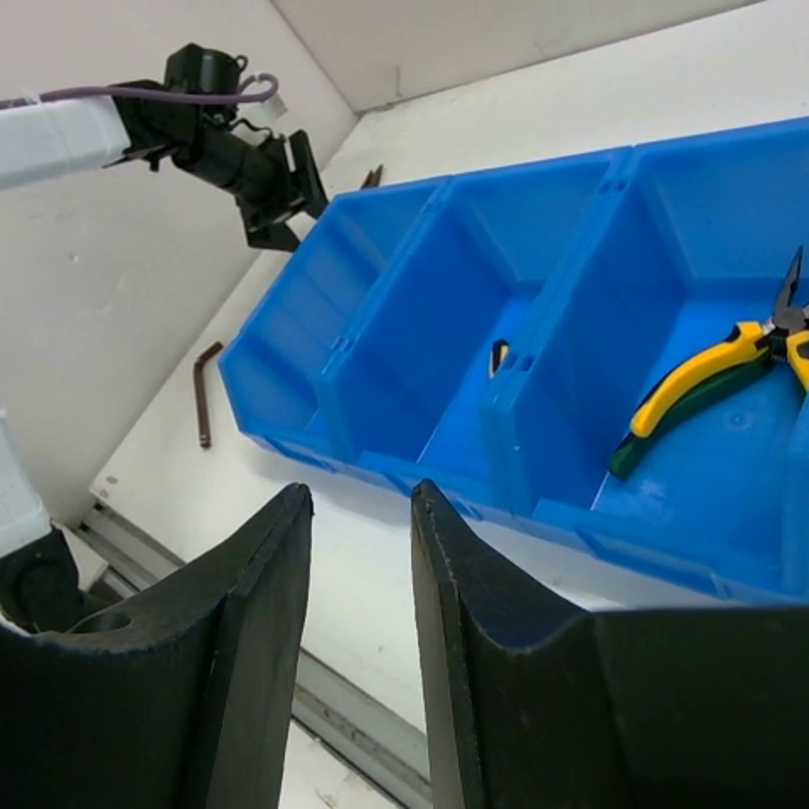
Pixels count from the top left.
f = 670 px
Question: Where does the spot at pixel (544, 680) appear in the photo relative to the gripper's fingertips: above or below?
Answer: below

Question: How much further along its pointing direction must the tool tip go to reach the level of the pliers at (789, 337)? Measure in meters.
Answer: 0.177 meters

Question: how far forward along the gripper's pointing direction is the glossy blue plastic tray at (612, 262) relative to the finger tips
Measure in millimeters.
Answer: 238 millimeters

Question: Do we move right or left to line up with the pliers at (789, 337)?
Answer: right

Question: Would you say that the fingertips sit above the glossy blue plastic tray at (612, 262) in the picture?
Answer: no

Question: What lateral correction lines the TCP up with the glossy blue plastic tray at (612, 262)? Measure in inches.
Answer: 5.6 inches right

